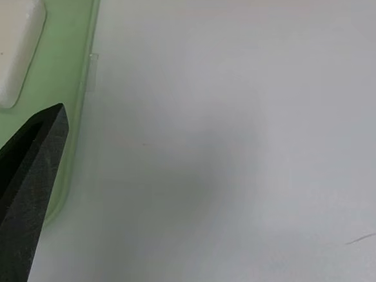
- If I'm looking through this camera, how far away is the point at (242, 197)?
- 28.5 cm
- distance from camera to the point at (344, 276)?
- 26.9 cm
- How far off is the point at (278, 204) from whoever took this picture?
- 28.3 cm
